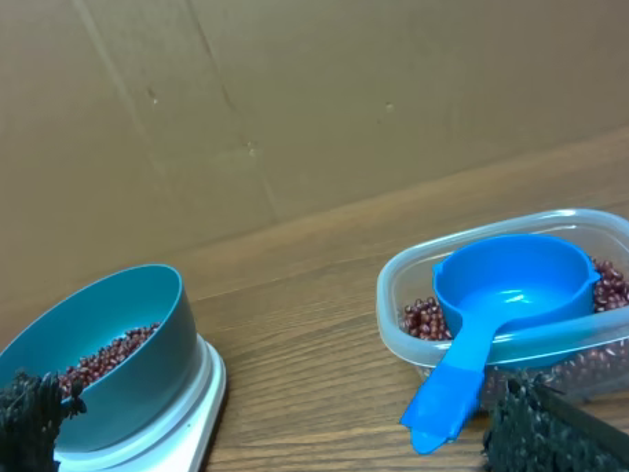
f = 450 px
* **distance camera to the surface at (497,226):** 0.323 m
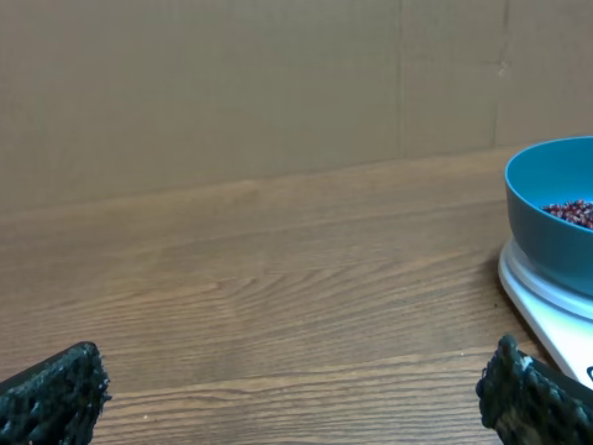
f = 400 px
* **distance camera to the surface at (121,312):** 0.383 m
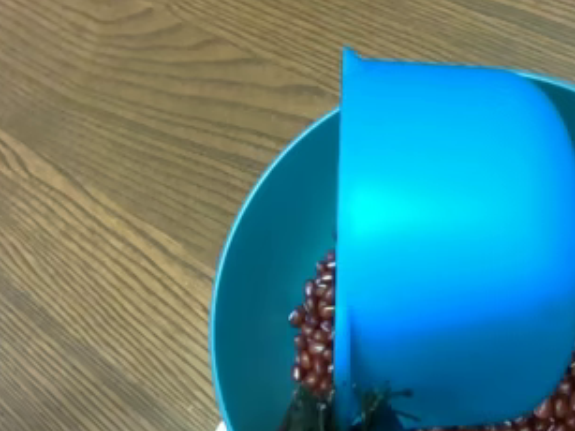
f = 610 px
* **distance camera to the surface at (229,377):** 0.210 m
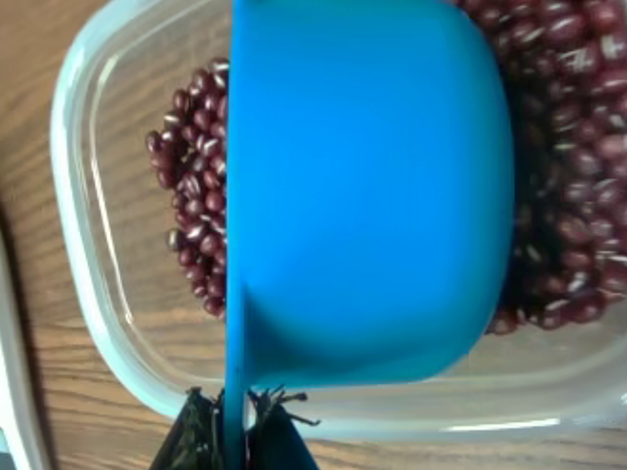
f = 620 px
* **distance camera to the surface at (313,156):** 0.103 m
